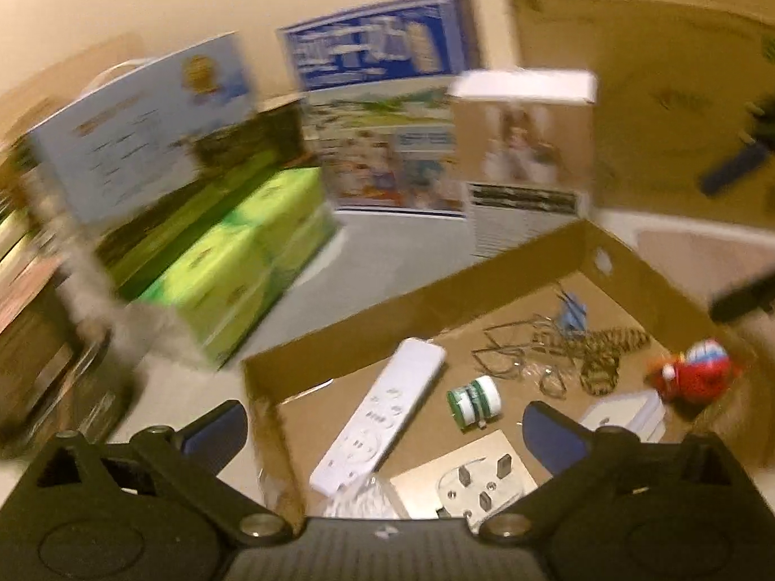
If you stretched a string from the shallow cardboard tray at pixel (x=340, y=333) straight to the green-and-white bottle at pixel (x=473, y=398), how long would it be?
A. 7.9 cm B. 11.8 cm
B. 11.8 cm
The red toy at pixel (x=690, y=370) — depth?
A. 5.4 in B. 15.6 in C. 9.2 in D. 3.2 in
C. 9.2 in
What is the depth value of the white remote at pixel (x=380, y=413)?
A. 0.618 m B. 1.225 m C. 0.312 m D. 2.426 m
C. 0.312 m
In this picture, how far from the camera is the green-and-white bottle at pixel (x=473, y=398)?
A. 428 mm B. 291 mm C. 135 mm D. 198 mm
B. 291 mm
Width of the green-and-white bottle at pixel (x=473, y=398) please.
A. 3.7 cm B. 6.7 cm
A. 3.7 cm
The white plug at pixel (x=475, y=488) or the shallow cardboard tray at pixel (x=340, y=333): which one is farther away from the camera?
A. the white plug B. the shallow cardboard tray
B. the shallow cardboard tray
